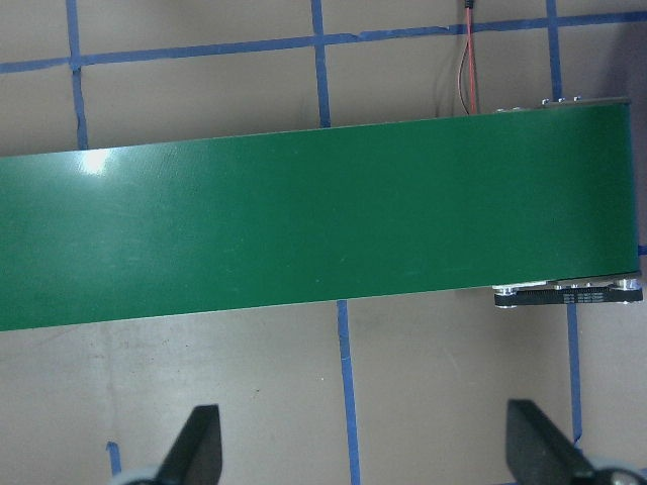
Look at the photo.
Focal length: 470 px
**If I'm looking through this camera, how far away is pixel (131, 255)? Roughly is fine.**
40 cm

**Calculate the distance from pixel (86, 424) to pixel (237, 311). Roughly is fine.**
19 cm

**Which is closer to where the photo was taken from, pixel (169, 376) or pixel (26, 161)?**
Pixel (26, 161)

